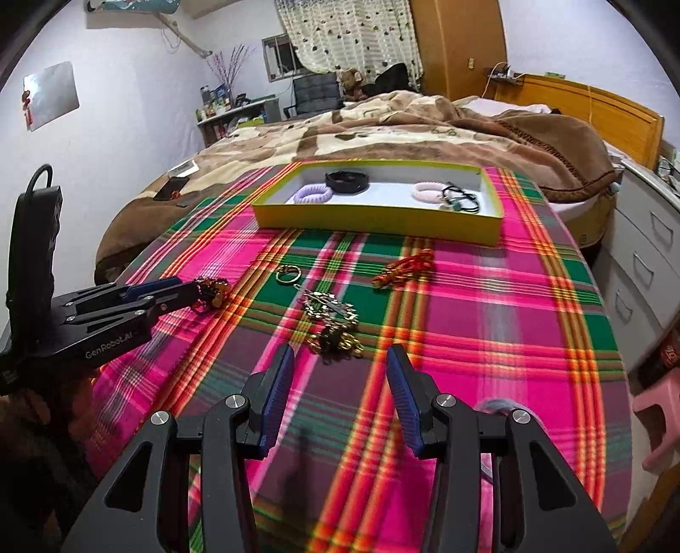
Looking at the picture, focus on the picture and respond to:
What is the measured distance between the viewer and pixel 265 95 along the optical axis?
2.128m

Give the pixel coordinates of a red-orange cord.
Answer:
(405, 264)

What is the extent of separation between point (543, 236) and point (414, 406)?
10.83 inches

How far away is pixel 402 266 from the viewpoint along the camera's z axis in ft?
0.711

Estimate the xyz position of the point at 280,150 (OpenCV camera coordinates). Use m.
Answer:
(-0.201, -0.468, 0.811)

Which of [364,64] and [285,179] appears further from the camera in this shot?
[364,64]

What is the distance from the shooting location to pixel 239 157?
0.846m

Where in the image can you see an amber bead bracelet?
(211, 292)

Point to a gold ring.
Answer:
(288,274)

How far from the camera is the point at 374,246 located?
0.826ft

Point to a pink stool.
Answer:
(671,397)

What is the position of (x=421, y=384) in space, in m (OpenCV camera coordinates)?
(0.030, 0.036, 0.087)

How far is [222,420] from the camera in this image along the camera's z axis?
0.067 m

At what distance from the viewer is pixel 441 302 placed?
0.619ft

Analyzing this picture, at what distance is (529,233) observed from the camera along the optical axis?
0.234m

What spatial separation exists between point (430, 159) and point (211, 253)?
610 mm

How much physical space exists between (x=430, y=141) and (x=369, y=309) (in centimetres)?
75.4

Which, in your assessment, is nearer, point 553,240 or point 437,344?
point 437,344

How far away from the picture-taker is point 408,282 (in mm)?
210

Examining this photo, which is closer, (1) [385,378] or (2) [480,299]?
(1) [385,378]

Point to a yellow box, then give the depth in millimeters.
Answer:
[374, 221], 258 millimeters

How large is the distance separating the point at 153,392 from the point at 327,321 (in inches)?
6.13
